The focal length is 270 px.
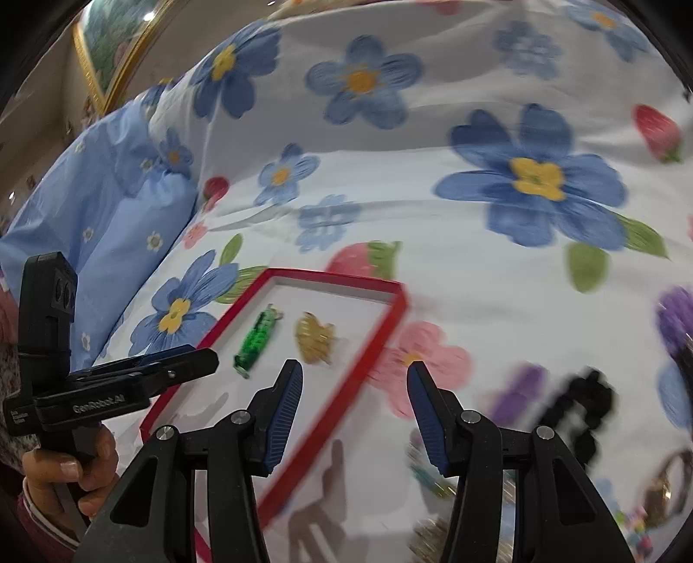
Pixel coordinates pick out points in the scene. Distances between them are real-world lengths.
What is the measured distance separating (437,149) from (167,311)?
540 millimetres

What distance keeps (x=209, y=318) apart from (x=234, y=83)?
444mm

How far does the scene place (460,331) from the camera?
0.668 ft

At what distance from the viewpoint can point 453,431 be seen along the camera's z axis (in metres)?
0.071

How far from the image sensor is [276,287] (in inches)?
13.74

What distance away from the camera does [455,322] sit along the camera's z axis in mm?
211

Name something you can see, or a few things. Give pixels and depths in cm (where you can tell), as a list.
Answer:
- green bracelet [256,341]
- tray [381,341]: 21.4 cm
- blue pillow [108,216]

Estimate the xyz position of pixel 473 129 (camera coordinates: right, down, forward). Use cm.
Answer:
(17.8, -24.6, 30.5)

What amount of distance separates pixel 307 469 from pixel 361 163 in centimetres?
41.4

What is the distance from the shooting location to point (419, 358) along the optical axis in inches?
8.03

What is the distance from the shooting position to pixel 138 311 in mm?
455

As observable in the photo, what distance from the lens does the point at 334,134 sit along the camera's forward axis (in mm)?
390

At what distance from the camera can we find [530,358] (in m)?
0.163

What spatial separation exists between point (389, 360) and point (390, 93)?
1.233 feet

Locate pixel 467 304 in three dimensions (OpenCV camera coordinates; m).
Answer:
(0.099, 0.006, 0.216)

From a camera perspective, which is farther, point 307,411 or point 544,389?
point 307,411

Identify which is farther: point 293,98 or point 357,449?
point 293,98

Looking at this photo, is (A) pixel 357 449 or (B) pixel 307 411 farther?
(B) pixel 307 411
